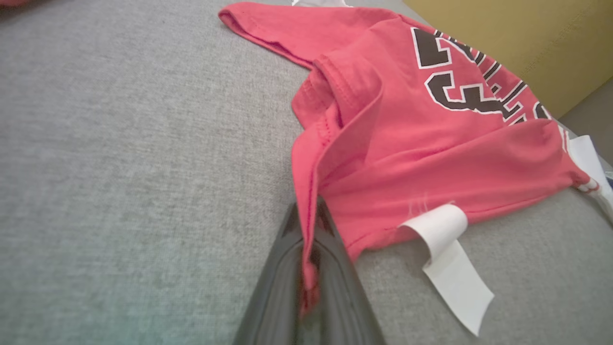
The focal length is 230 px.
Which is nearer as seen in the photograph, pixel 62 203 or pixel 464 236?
pixel 62 203

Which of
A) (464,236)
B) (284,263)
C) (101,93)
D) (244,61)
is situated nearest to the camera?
(284,263)

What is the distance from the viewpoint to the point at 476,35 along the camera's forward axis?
0.688m

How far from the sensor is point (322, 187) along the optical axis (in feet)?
0.331

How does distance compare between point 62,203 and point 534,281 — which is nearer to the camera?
point 62,203

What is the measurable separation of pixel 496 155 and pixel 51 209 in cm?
22.0

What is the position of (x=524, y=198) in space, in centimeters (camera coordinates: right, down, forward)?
(14.4, 1.0, 15.0)

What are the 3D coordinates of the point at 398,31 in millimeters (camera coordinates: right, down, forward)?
(78, -130, 197)

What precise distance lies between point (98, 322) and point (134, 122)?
0.072 meters

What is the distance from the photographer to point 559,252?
0.144 meters

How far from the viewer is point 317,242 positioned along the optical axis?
3.01 inches

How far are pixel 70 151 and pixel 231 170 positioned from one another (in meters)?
0.056

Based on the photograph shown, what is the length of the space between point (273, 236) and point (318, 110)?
6.8cm

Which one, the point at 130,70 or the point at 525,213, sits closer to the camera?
the point at 130,70

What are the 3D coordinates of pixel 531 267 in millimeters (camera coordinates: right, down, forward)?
(129, 48, 129)

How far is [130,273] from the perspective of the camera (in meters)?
0.068

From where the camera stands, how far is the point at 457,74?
20.7cm

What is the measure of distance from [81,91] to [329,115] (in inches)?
4.14

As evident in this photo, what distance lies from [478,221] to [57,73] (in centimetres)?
21.8

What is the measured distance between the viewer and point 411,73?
7.50 inches

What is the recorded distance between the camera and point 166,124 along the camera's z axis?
0.097 metres

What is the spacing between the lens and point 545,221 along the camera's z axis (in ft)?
0.511

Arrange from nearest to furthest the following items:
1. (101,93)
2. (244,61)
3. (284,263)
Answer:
(284,263)
(101,93)
(244,61)
